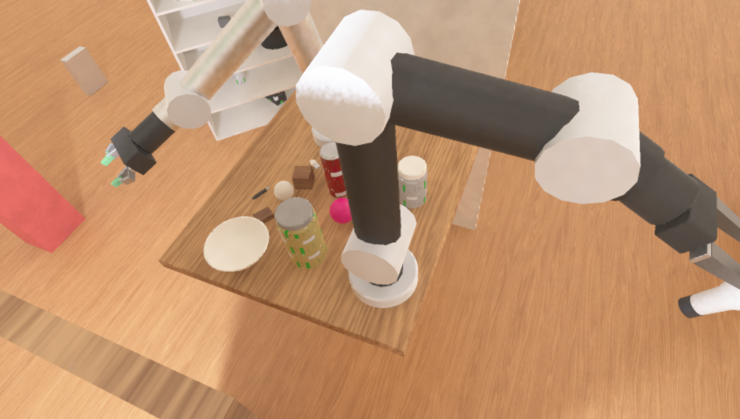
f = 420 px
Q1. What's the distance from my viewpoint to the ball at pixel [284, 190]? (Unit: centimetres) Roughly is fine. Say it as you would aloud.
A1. Ninety-six centimetres

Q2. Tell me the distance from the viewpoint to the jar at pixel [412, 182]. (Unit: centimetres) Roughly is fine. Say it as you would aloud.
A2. Eighty-eight centimetres

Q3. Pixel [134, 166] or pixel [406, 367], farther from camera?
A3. Pixel [406, 367]

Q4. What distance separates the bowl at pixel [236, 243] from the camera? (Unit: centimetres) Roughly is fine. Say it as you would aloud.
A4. Ninety-three centimetres

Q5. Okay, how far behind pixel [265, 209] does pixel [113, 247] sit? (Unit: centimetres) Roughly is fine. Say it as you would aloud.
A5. Eighty-six centimetres

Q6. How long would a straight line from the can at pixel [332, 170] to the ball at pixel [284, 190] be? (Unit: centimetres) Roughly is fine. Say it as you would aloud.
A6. Thirteen centimetres

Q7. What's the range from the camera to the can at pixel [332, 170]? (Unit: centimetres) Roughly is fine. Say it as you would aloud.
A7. Ninety-one centimetres

